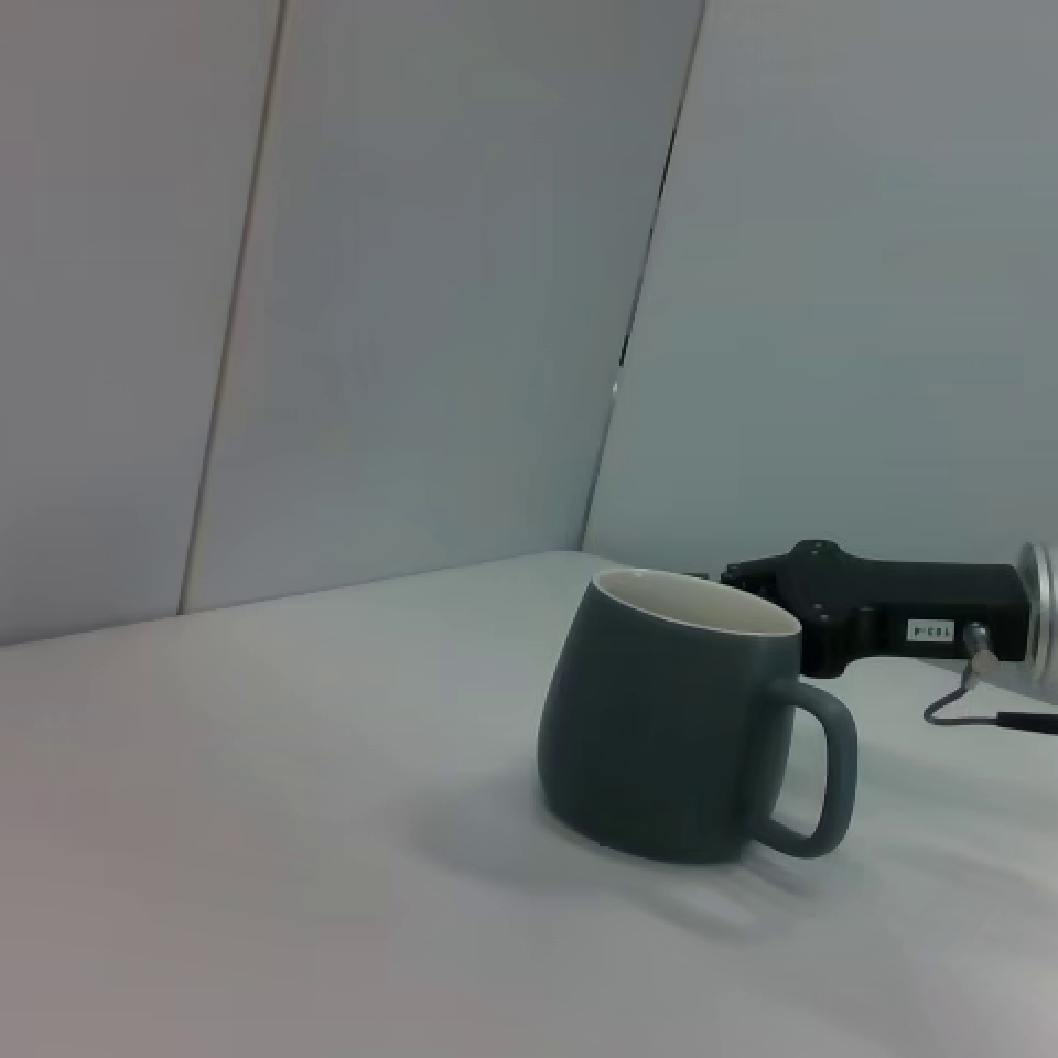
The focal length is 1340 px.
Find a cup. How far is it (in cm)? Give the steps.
Location: (666, 715)
Edges: (548, 693), (855, 754)
Apparent size = sqrt((855 - 548)^2 + (754 - 693)^2) = 313 px
True size: about 11.6 cm
Distance from the camera = focal length * true size / apparent size = 1340 * 11.6 / 313 = 49.7 cm
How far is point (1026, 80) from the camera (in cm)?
89.5
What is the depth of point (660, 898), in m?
0.447
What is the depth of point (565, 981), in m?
0.383
